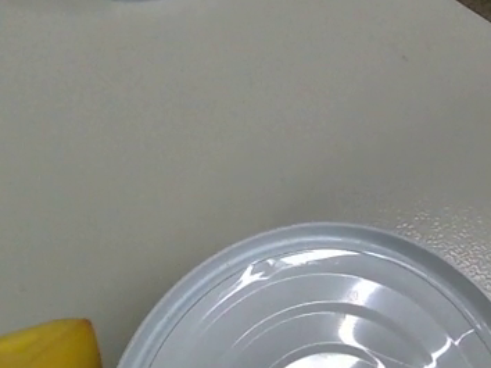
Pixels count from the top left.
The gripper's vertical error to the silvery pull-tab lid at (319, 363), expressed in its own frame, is 3.8 cm down.
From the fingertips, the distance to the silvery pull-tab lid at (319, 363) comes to 4.8 cm.
